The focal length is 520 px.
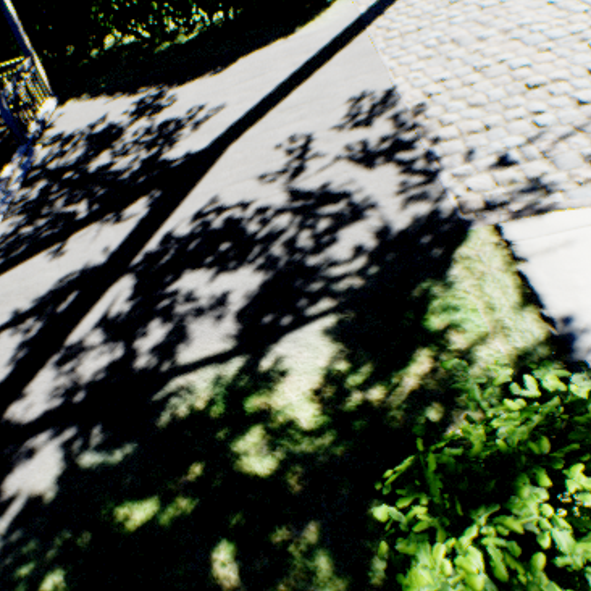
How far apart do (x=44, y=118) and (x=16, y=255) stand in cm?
555

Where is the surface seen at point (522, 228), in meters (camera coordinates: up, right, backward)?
(0.67, 2.39, -6.28)

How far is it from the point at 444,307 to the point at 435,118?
4035 millimetres

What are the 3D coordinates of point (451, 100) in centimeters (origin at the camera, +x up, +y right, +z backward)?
(289, 226, -890)

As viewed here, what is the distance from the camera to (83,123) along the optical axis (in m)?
11.9

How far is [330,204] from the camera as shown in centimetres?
751

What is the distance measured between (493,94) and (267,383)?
5998mm

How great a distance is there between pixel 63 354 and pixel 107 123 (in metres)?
7.19

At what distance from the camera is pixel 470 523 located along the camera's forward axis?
1859 millimetres

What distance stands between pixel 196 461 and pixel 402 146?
5669 millimetres

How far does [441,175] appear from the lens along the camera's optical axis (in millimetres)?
7482

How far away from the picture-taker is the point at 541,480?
1864 mm

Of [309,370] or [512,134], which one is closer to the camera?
[309,370]

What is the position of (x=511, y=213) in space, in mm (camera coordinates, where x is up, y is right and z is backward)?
(854, 2342, -6495)

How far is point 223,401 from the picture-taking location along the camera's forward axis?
5.20 meters

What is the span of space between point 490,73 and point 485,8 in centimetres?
268

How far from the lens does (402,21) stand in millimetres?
11799

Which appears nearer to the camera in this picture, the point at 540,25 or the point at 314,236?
the point at 314,236

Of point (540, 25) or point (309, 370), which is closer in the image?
point (309, 370)

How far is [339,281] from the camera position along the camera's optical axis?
6.28 meters

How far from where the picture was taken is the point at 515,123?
7.98 metres

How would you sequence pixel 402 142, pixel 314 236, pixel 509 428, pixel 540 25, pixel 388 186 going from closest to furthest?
pixel 509 428 < pixel 314 236 < pixel 388 186 < pixel 402 142 < pixel 540 25

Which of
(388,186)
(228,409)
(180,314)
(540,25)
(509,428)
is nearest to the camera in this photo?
(509,428)
